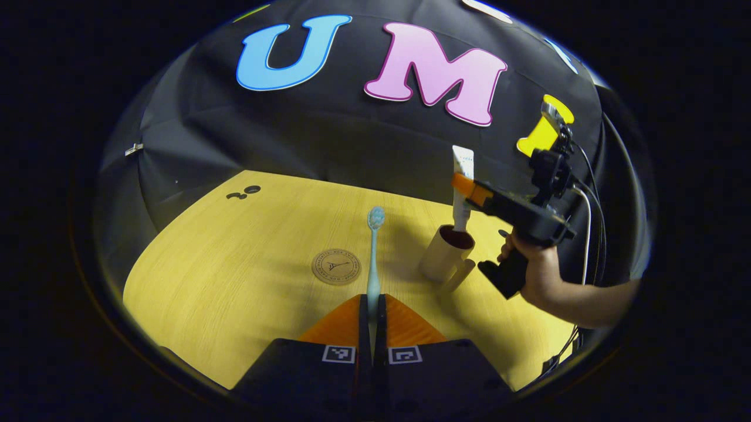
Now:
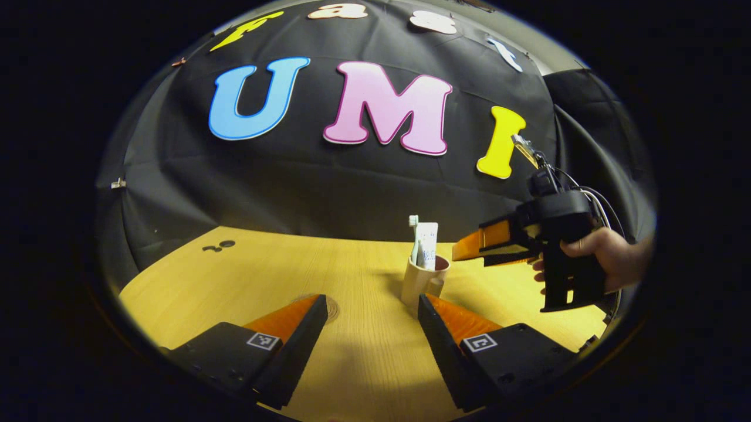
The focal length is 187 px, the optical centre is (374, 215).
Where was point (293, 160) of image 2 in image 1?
[329, 110]
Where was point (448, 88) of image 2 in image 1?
[503, 65]
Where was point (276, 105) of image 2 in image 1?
[312, 58]
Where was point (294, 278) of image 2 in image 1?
[320, 229]
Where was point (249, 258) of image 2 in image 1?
[275, 205]
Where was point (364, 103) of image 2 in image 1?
[411, 63]
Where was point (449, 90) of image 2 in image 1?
[503, 68]
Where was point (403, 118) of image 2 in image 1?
[452, 84]
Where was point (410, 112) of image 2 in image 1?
[460, 80]
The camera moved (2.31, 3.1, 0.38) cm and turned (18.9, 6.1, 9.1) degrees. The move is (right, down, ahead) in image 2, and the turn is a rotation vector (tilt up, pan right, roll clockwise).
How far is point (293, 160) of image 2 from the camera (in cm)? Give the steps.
Match in image 1: (329, 110)
Lens distortion: too large to triangulate
Depth by eye ~ 45.3 cm
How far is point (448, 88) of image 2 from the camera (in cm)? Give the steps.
Match in image 1: (503, 65)
Lens distortion: too large to triangulate
Depth by eye ~ 43.4 cm
